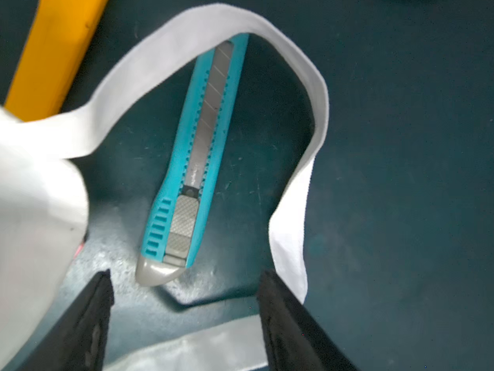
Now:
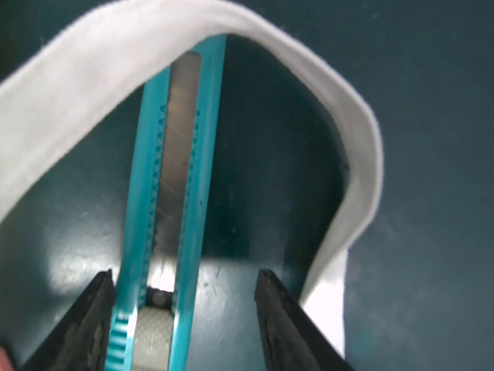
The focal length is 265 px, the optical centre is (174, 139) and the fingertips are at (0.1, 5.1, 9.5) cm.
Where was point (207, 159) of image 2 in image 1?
[230, 105]
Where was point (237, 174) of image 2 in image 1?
[246, 121]
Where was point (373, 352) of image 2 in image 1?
[323, 252]
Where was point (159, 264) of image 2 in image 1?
[192, 171]
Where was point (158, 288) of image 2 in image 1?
[190, 186]
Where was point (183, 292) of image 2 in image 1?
[207, 188]
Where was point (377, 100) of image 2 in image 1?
[331, 83]
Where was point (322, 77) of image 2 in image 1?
[302, 64]
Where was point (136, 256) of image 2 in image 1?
[180, 162]
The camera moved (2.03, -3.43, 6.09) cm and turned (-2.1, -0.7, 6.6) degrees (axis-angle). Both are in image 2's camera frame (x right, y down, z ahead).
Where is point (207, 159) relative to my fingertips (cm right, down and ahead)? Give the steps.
In image 1: (230, 105)
Lens distortion: small
Without the rotation = (230, 105) rotated by (2.1, 0.7, -6.6) degrees = (229, 89)
Parallax in y = 89 − 159 = -70 px
Pixels from centre = 89 − 139 = -50 px
Depth = (focal length × move down − pixels from centre × move ahead) ÷ parallax = (265 × (-3.43) − (-50) × 6.09) ÷ (-70) = (-908.95 − (-304.5)) ÷ (-70) = -604.45 ÷ (-70) = 8.6 cm
Right of the camera = (x − centre x) × depth ÷ focal length = (207 − 174) × 8.6 ÷ 265 = 1.1 cm
Down from the camera = (y − centre y) × depth ÷ focal length = (159 − 139) × 8.6 ÷ 265 = 0.6 cm
From the fingertips = (right, down, depth) − fingertips = (1.1, 0.6, 8.6) − (0.1, 5.1, 9.5) = (1.0, -4.5, -0.9) cm
Between the fingers? no
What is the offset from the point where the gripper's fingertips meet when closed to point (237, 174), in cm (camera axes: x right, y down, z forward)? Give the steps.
In image 1: (246, 121)
Lens distortion: small
Without the rotation = (246, 121) rotated by (2.1, 0.7, -6.6) degrees = (247, 103)
Parallax in y = 103 − 174 = -71 px
Pixels from centre = 103 − 139 = -36 px
Depth = (focal length × move down − pixels from centre × move ahead) ÷ parallax = (265 × (-3.43) − (-36) × 6.09) ÷ (-71) = (-908.95 − (-219.24)) ÷ (-71) = -689.71 ÷ (-71) = 9.7 cm
Right of the camera = (x − centre x) × depth ÷ focal length = (237 − 174) × 9.7 ÷ 265 = 2.3 cm
Down from the camera = (y − centre y) × depth ÷ focal length = (174 − 139) × 9.7 ÷ 265 = 1.3 cm
From the fingertips = (right, down, depth) − fingertips = (2.3, 1.3, 9.7) − (0.1, 5.1, 9.5) = (2.2, -3.8, 0.2) cm
Between the fingers? no
